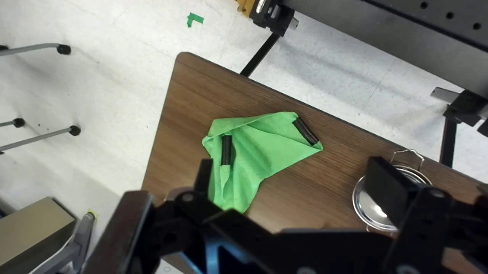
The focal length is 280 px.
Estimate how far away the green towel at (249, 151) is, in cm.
47.7
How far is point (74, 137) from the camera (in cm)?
163.2
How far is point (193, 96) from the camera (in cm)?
49.2
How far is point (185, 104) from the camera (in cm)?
50.1
